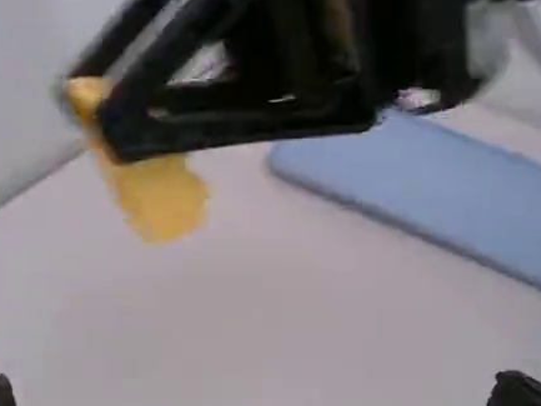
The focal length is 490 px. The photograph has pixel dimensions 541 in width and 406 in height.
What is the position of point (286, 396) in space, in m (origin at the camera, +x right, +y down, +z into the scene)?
(0.012, 0.139, 0.344)

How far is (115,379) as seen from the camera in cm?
32.4

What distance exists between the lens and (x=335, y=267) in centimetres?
46.2

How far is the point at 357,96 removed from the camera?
14.1 centimetres

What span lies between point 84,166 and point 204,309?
8.44 inches

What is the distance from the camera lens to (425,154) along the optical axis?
675mm

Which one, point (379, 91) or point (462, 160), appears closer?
point (379, 91)

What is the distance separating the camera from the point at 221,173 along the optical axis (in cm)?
54.3

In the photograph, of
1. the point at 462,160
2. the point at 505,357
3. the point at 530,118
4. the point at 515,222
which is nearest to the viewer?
the point at 505,357

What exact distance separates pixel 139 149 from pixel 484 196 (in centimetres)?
57.9

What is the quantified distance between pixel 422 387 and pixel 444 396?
0.056ft

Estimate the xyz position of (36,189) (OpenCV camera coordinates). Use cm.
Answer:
(-22.2, -1.3, 45.5)

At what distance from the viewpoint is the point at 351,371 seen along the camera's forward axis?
14.73 inches

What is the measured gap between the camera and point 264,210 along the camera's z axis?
0.51 meters

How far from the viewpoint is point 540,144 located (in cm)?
80.7

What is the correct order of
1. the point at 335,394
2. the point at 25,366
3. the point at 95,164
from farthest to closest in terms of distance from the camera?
the point at 95,164
the point at 335,394
the point at 25,366

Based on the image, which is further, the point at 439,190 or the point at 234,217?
the point at 439,190

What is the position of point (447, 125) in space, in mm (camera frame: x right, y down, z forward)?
(279, -122, 784)

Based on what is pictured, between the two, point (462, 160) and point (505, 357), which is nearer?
point (505, 357)

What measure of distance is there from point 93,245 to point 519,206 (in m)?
0.51

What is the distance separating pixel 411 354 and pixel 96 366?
24.8 centimetres

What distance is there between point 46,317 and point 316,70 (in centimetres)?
30.0

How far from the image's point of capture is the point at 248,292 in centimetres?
41.4
